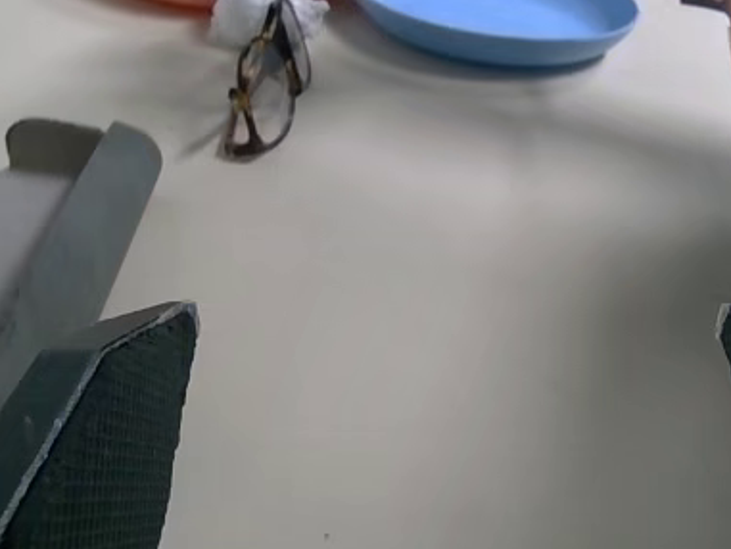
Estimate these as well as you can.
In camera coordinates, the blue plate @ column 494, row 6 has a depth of 544 mm.
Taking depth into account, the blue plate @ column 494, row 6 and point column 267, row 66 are 223 mm apart.
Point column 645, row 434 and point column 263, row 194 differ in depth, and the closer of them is point column 645, row 434.
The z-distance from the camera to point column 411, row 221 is 317 mm.
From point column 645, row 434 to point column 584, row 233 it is 114 mm.
